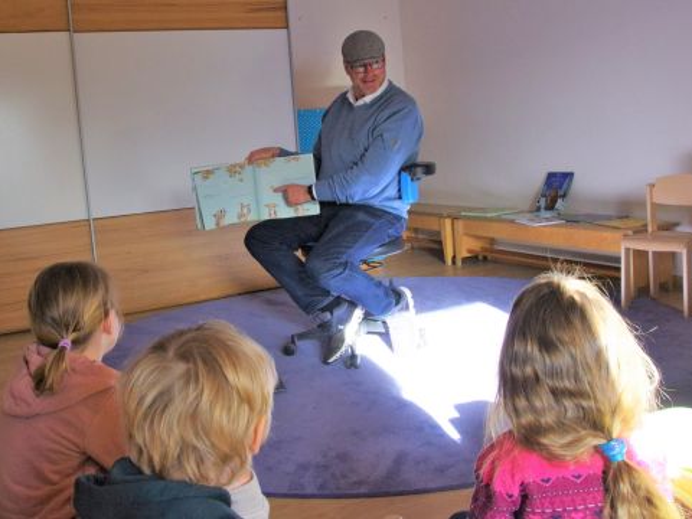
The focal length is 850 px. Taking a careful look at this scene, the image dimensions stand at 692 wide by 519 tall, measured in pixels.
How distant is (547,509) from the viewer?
1244mm

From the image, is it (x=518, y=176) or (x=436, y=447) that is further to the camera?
(x=518, y=176)

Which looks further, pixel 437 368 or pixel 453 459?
pixel 437 368

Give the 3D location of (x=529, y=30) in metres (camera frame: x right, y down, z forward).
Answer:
(1.18, -1.47, 5.45)

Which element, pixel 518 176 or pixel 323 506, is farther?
pixel 518 176

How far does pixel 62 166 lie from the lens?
4.72m

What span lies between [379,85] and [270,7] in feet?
5.35

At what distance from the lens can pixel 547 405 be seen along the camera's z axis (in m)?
1.26

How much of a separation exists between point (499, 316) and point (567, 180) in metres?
1.47

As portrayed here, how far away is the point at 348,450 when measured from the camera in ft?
8.86

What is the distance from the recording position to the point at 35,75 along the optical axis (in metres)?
4.59

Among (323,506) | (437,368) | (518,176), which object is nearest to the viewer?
(323,506)

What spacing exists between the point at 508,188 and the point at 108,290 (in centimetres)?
448

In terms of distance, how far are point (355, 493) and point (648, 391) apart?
4.02ft

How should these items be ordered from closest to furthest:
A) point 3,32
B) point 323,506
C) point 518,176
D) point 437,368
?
point 323,506
point 437,368
point 3,32
point 518,176

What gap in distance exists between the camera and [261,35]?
5082mm

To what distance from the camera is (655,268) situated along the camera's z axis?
4.48m

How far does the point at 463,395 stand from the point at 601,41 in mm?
2775

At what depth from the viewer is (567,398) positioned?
1261 mm

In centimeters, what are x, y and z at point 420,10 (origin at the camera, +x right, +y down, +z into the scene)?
(57, -189, 648)

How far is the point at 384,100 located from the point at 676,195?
169 cm

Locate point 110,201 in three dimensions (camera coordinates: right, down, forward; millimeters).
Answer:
(-1323, -328, 4834)

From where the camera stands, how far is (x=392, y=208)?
373 cm
